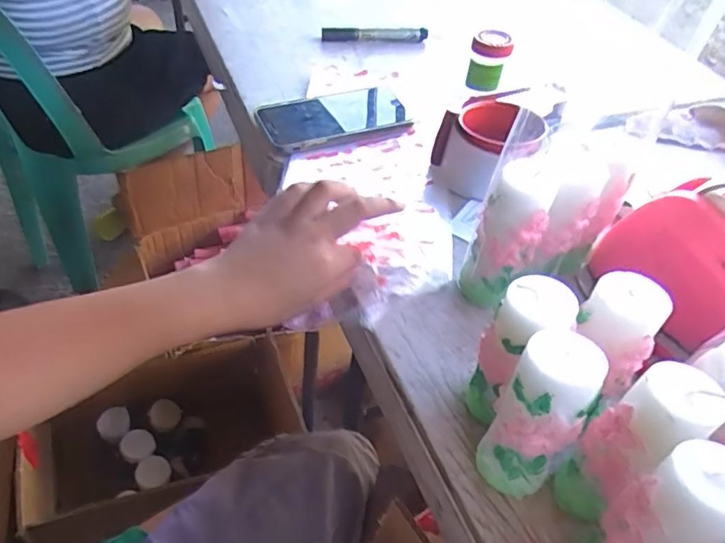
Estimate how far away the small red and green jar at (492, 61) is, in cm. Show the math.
Opposite edges: (495, 29), (484, 93)
Real span ≈ 7.1 cm
Apparent span = √((495 − 484)² + (93 − 29)²) = 65 px
Focal length ≈ 560 px
Depth = focal length × real span ÷ apparent span = 560 × 7.1 ÷ 65 = 61.2 cm
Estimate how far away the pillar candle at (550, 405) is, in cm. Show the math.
Opposite edges: (581, 336), (499, 493)
Real span ≈ 9.8 cm
Apparent span = √((581 − 499)² + (493 − 336)²) = 177 px
Depth = focal length × real span ÷ apparent span = 560 × 9.8 ÷ 177 = 31.0 cm
